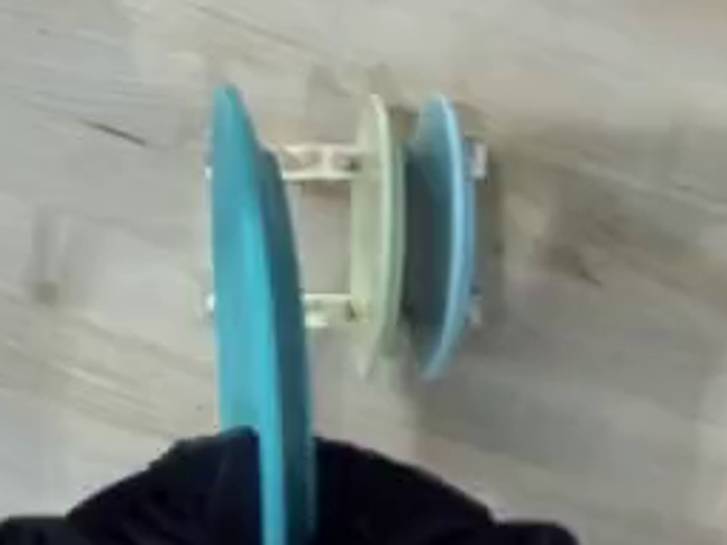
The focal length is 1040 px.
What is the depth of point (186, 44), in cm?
48.3
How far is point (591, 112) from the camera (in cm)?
46.6
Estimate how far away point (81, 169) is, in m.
0.498
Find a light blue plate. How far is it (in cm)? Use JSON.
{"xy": [440, 164], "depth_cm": 38.3}
